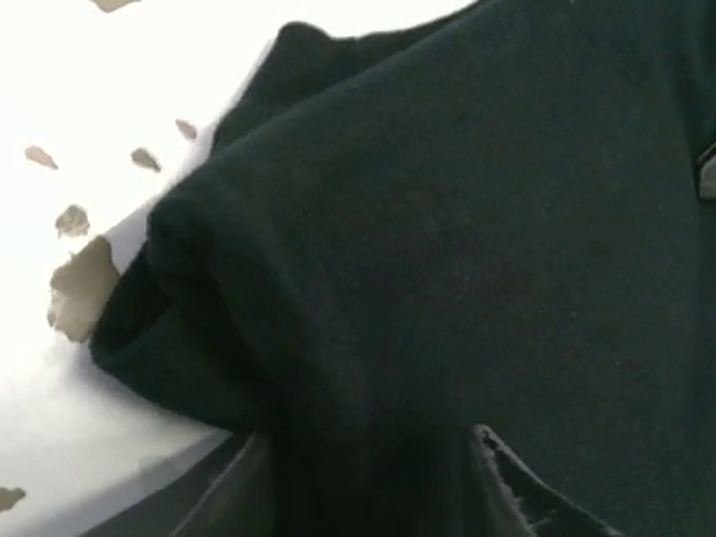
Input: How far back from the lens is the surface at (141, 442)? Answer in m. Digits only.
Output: 0.138
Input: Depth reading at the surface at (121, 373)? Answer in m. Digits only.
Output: 0.133
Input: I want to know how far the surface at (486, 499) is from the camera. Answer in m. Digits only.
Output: 0.109
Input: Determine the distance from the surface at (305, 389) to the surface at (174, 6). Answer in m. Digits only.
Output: 0.086
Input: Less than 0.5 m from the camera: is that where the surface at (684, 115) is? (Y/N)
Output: Y.
